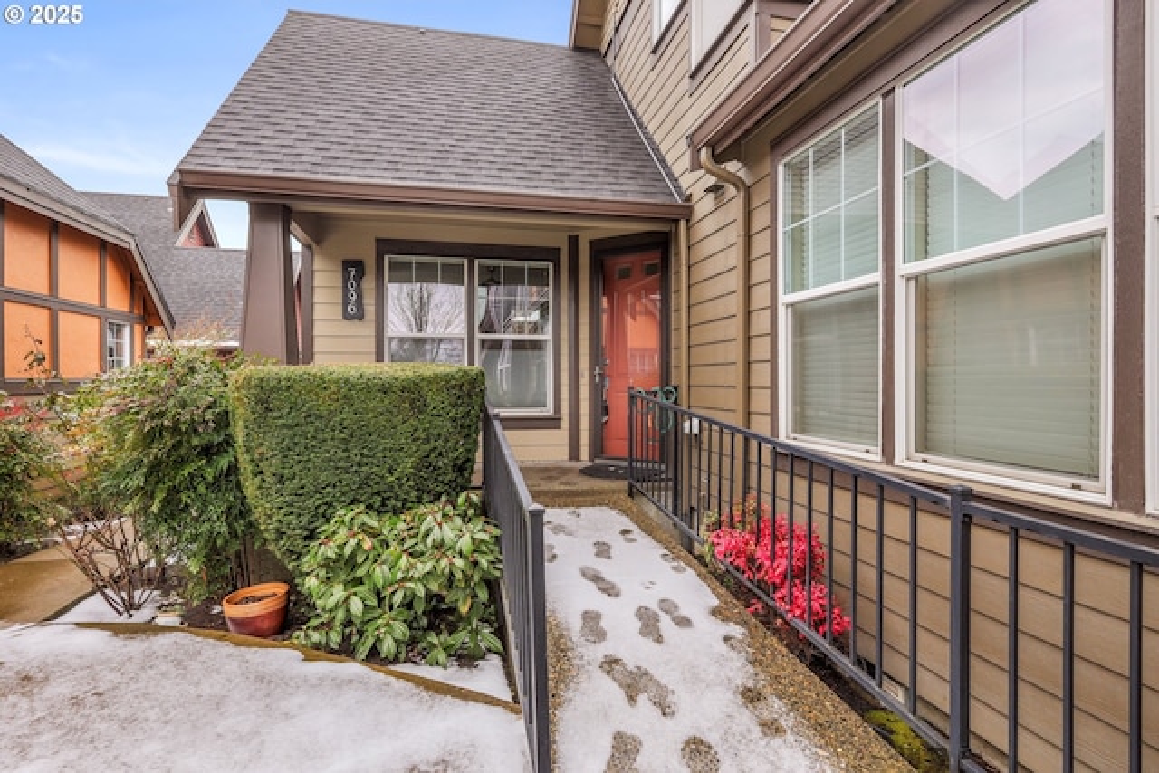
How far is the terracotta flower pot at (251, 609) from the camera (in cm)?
263.1
